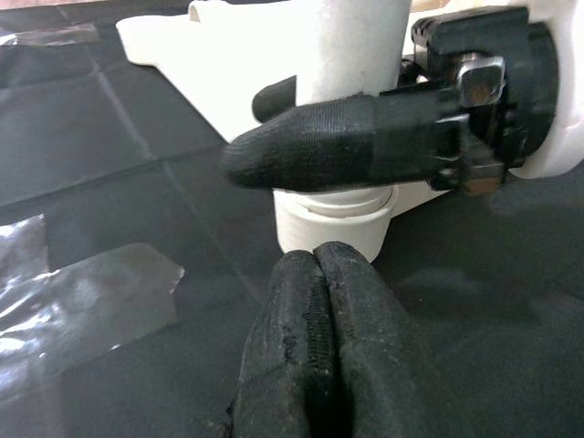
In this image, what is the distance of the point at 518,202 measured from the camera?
0.703ft

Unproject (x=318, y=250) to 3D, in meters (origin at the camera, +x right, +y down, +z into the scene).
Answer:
(0.005, 0.008, 0.094)

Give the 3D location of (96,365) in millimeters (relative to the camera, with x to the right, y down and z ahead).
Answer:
(-75, 54, 138)

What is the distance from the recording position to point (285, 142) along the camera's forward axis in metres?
0.107

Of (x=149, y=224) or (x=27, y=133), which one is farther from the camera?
(x=27, y=133)

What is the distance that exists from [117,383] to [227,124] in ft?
0.560

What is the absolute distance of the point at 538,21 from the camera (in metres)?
0.108

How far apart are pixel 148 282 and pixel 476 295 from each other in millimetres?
147

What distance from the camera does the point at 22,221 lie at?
0.635 ft

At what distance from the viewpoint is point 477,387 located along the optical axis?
13.7 centimetres

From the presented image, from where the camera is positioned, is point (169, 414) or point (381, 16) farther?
point (169, 414)

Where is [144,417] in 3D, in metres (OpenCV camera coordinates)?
(-0.052, 0.067, 0.125)

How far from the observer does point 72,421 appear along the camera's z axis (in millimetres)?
124

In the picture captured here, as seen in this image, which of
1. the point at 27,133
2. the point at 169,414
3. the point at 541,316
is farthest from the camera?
the point at 27,133

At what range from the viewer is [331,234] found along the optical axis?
15.1cm

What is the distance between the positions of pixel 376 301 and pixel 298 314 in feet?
0.047

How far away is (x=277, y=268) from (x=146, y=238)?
0.126 m

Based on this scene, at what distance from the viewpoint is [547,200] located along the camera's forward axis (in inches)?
8.54

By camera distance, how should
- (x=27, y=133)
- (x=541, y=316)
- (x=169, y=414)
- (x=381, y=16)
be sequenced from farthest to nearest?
(x=27, y=133), (x=541, y=316), (x=169, y=414), (x=381, y=16)

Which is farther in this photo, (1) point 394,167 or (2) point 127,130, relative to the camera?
(2) point 127,130

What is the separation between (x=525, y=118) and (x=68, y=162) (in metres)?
0.246

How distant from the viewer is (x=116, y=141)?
0.253 metres

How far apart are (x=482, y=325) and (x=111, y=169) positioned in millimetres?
220
